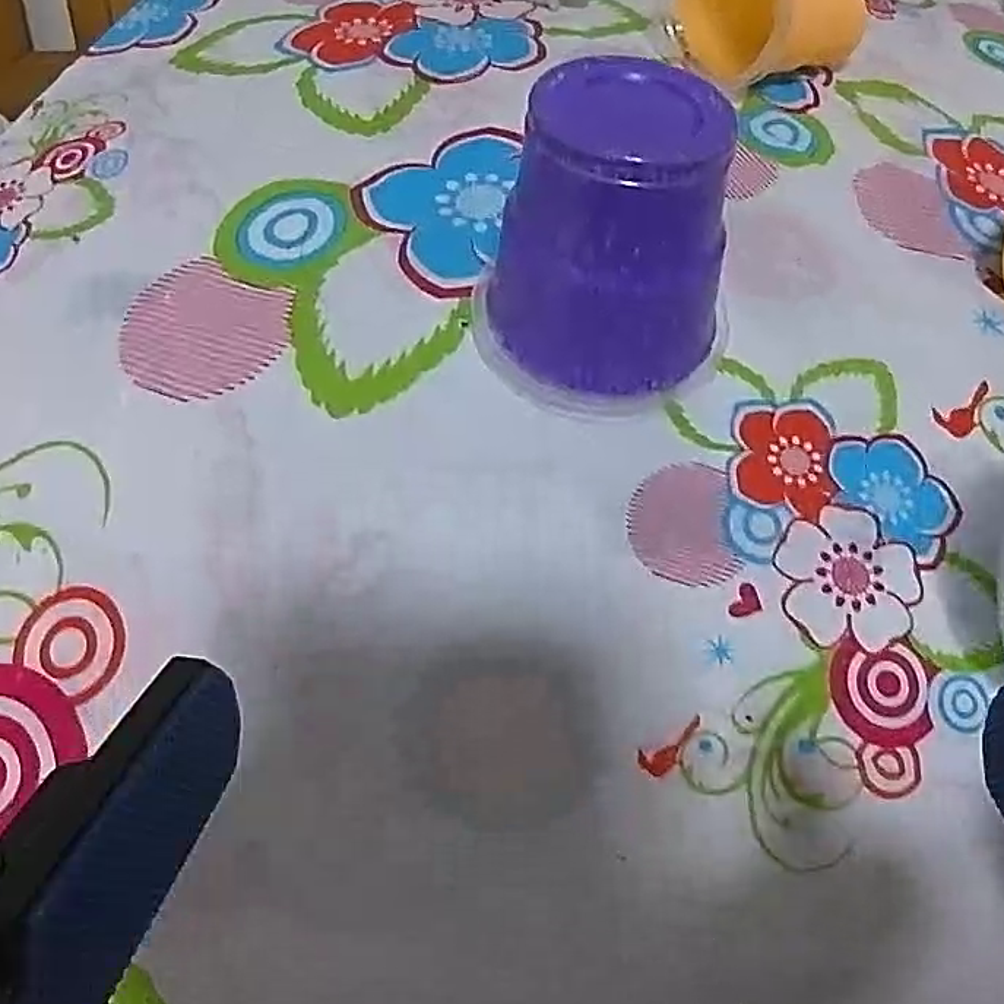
Lengthwise, the purple cup at 599,295 comes in at around 9.4 centimeters.
Taking depth into account, the purple cup at 599,295 and the orange cup at 754,6 are 21.9 centimeters apart.
The purple cup at 599,295 measures 5.8 centimeters across.
